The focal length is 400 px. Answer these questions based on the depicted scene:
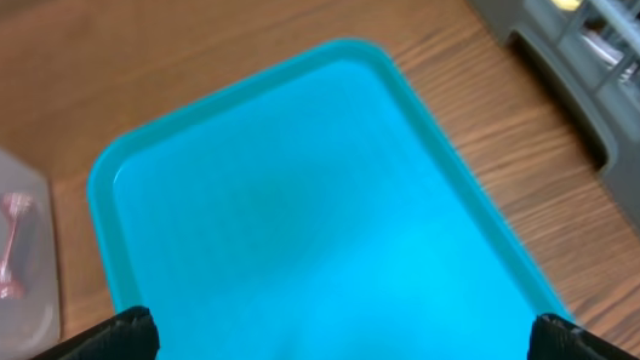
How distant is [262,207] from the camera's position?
1.134 ft

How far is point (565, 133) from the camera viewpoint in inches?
13.30

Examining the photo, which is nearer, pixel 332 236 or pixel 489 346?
pixel 489 346

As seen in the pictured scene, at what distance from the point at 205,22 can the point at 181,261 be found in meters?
0.266

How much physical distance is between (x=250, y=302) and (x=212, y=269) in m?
0.043

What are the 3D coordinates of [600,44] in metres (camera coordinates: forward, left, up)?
(0.289, -0.215, 0.104)

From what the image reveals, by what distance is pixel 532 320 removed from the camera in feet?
0.921

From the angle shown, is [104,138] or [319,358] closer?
[319,358]

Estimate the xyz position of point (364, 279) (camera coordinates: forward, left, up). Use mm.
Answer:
(310, -36, -79)

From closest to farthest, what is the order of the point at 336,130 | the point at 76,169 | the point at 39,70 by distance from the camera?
1. the point at 336,130
2. the point at 76,169
3. the point at 39,70

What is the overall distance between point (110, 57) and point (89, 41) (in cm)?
4.0

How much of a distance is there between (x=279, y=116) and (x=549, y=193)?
0.250 meters

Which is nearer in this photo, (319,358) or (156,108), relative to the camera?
(319,358)

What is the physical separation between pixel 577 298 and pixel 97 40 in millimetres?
536

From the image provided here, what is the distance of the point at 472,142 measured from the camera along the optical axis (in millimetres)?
347

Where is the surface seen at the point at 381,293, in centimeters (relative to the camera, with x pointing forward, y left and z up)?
(30.4, -4.8, -8.9)

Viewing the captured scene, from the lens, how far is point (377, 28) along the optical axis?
1.351 feet

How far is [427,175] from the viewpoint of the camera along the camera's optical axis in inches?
13.29

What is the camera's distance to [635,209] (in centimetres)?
29.3

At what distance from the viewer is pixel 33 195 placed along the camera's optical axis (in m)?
0.352

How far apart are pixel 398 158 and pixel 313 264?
11.9 centimetres

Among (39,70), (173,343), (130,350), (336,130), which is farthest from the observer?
(39,70)

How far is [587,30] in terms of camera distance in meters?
0.296
